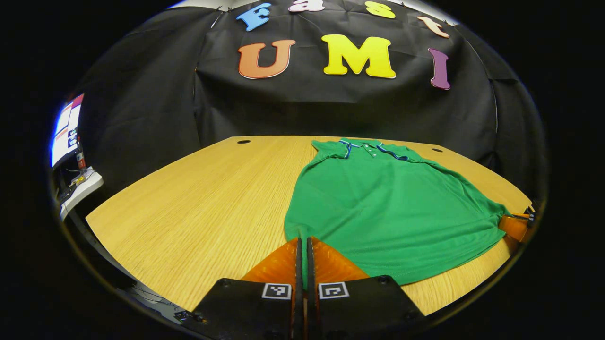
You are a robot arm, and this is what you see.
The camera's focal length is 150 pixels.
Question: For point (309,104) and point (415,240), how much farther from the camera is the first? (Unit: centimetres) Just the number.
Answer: 48.6

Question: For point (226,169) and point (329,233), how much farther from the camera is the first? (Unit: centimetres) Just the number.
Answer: 15.9

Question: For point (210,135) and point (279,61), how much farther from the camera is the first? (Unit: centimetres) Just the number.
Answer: 20.2

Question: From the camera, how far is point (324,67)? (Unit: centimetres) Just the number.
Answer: 52.1

